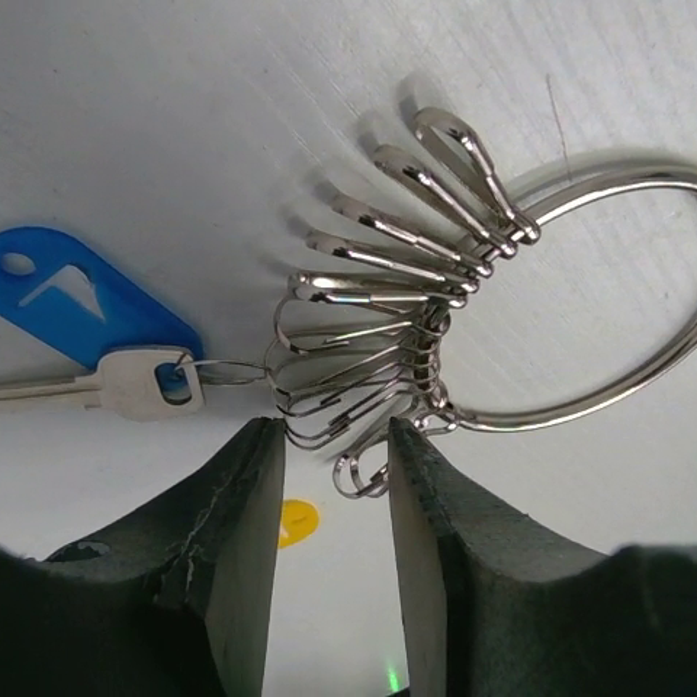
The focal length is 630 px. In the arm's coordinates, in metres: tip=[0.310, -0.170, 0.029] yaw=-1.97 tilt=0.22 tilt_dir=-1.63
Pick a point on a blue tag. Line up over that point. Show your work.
Blue tag: pixel (71, 296)
Going straight down, the gripper lands at: (326, 397)
Error right in the picture ≈ -0.048 m
Error up in the picture ≈ 0.043 m
Picture right, in the arm's axes = (cos(yaw), sin(yaw)) = (cos(-1.97), sin(-1.97)) = (-0.389, -0.921)
Picture up, in the arm's axes = (-sin(yaw), cos(yaw)) = (0.921, -0.389)
Move = error right · picture right + error up · picture up = -0.048 · (-0.389, -0.921) + 0.043 · (0.921, -0.389) = (0.058, 0.027) m
Target = tip + move = (0.310, -0.170) + (0.058, 0.027) = (0.368, -0.143) m
Distance to move = √(0.058² + 0.027²) = 0.064 m
Lined up before moving (within 0.02 m)? 0.064 ≥ 0.02, so no
